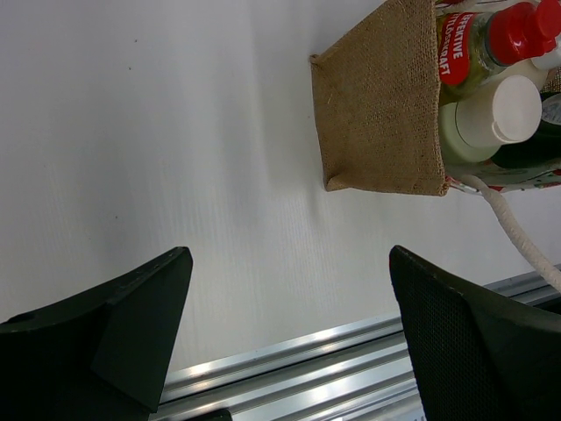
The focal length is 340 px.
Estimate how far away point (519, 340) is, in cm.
6.4
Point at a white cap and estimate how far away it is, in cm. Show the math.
Position in the image: (501, 114)
Endpoints: (457, 123), (540, 102)
Apparent size = √((540 - 457)² + (123 - 102)²) = 86 px
Real size ≈ 6.2 cm
Depth = focal length × real size / apparent size = 340 × 6.2 / 86 = 24.5 cm
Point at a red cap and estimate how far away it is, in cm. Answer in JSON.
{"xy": [524, 30], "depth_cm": 17.8}
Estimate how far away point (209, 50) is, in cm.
31.5
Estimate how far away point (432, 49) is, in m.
0.214
